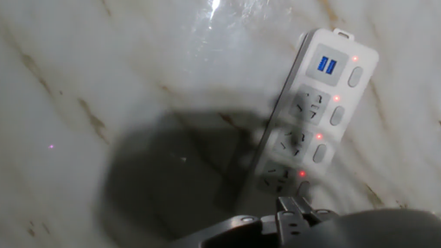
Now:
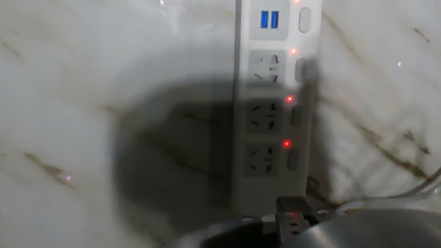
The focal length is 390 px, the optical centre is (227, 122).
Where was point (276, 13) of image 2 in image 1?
[334, 62]
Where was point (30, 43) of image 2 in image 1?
[125, 11]
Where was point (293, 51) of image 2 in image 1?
[336, 98]
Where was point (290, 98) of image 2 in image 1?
[319, 136]
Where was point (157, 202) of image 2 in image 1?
[171, 183]
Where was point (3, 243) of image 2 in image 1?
[25, 168]
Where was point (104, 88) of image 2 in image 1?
[168, 70]
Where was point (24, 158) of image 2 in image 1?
[77, 102]
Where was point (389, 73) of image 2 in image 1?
[406, 148]
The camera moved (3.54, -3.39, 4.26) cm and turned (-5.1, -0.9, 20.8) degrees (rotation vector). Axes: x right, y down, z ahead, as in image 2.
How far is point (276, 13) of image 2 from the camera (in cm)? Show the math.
Same point in image 1: (334, 62)
Lens distortion: small
With the camera's turn undone = (334, 62) rotated by (5.1, 0.9, -20.8) degrees = (308, -10)
Disparity in x = 308 - 276 = 32 px
Pixels from centre = 308 - 227 = 81 px
Depth = (focal length * move right - pixels from centre * move ahead) / disparity = (390 * 3.54 - 81 * 4.26) / 32 = (1380.6 - 345.06) / 32 = 1035.54 / 32 = 32.4 cm
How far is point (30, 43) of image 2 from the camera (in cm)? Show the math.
Same point in image 1: (125, 11)
Lens distortion: small
With the camera's turn undone = (125, 11) rotated by (5.1, 0.9, -20.8) degrees = (89, 18)
Disparity in x = 89 - 30 = 59 px
Pixels from centre = 89 - 227 = -138 px
Depth = (focal length * move right - pixels from centre * move ahead) / disparity = (390 * 3.54 - (-138) * 4.26) / 59 = (1380.6 - (-587.88)) / 59 = 1968.48 / 59 = 33.4 cm
